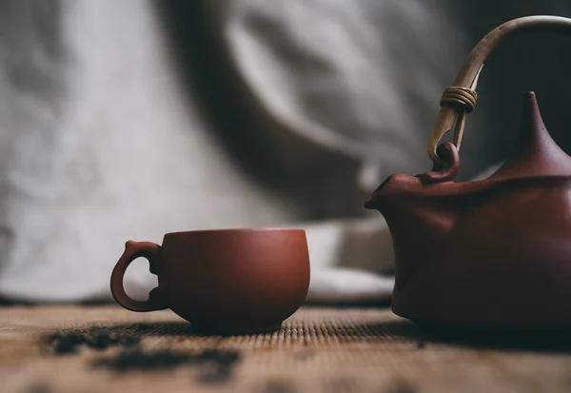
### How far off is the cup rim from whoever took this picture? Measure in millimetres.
367mm.

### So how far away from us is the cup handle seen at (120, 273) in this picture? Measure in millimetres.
394mm.

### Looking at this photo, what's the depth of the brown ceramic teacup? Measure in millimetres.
363mm.

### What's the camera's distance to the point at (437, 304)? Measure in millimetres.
351mm.

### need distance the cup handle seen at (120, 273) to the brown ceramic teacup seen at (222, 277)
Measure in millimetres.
57mm.

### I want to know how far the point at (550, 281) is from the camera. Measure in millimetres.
332mm.

